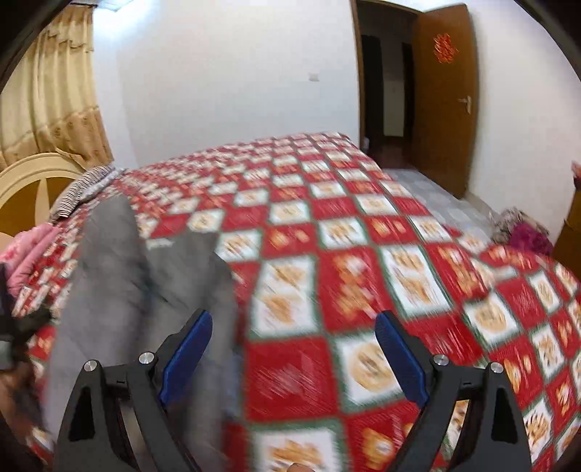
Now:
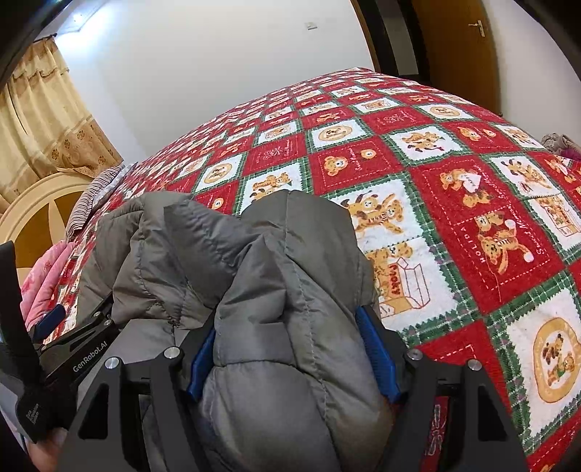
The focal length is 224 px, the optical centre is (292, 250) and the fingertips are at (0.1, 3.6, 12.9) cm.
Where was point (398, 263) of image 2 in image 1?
[290, 302]
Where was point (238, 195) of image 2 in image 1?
[216, 246]
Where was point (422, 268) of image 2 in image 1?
[302, 307]
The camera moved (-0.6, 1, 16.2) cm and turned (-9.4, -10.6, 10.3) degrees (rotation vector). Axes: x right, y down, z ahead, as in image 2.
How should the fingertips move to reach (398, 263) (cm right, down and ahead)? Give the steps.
Same point in image 1: (290, 302)
Lens distortion: too large to triangulate
Depth ~ 13.2 cm
Right of the camera ~ 6.8 cm
Down from the camera ~ 0.9 cm
Offset = (right, down, depth) - fingertips = (6.8, 0.9, 13.2) - (0.1, 3.6, 12.9) = (6.7, -2.7, 0.3) cm
Would the fingertips close on that exact spot? no
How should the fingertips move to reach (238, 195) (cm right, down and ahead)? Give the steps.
Same point in image 1: (216, 246)
Lens distortion: too large to triangulate
Depth ~ 26.9 cm
Right of the camera ~ -6.8 cm
Down from the camera ~ -6.8 cm
Offset = (right, down, depth) - fingertips = (-6.8, -6.8, 26.9) - (0.1, 3.6, 12.9) = (-6.9, -10.4, 14.0) cm
Would the fingertips close on that exact spot? no
